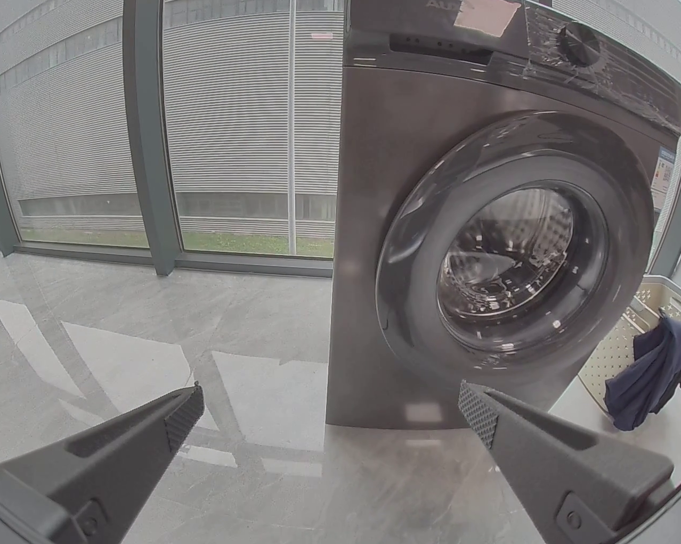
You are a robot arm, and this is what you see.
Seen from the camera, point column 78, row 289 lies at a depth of 96 cm.
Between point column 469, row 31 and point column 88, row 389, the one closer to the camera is point column 469, row 31.
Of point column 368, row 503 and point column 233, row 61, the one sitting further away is point column 233, row 61.
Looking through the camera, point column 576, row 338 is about 41 cm away.
